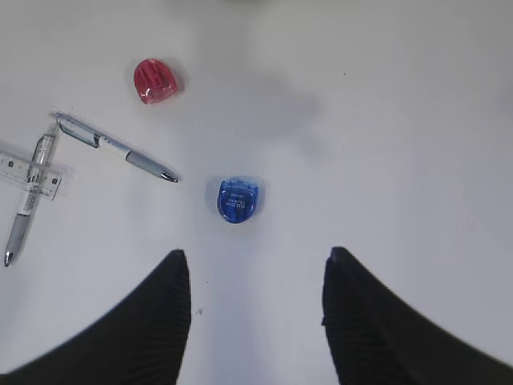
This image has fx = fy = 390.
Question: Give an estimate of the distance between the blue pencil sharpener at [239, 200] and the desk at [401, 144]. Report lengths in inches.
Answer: 6.5

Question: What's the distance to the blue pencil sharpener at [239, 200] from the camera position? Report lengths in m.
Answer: 0.371

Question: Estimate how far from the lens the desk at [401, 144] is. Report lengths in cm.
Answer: 37.9

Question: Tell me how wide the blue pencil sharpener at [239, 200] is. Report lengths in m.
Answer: 0.041

